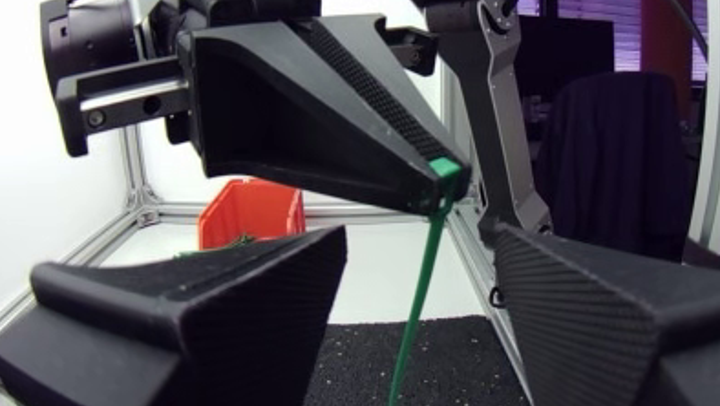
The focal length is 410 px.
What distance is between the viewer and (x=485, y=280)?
1.848 ft

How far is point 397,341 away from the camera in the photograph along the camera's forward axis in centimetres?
49.3

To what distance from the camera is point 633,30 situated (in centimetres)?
217.6

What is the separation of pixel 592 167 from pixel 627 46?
198.2 cm

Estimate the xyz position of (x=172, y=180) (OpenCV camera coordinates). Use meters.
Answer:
(-0.434, -0.036, 0.892)

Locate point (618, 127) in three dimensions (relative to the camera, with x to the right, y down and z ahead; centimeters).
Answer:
(69.3, -18.3, 94.7)

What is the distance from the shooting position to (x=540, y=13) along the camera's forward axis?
7.140ft

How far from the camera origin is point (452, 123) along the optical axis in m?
0.796

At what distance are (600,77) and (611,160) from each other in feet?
0.744

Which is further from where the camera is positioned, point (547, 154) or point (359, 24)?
point (547, 154)

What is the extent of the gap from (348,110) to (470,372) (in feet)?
1.349

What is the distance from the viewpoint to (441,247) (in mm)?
741

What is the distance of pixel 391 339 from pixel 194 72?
0.446 metres

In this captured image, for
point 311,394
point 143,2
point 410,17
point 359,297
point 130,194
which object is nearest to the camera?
point 143,2

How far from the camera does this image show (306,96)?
10.2 centimetres

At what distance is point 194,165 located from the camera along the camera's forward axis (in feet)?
2.884

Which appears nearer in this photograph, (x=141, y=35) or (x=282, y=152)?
(x=282, y=152)

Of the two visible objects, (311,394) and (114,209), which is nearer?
(311,394)

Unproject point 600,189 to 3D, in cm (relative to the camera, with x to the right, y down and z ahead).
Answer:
(64.6, -1.6, 99.3)

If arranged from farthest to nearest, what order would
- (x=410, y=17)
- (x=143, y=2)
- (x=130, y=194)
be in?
1. (x=130, y=194)
2. (x=410, y=17)
3. (x=143, y=2)

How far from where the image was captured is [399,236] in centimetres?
80.0

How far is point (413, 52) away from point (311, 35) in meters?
0.070

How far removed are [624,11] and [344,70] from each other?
115.51 inches
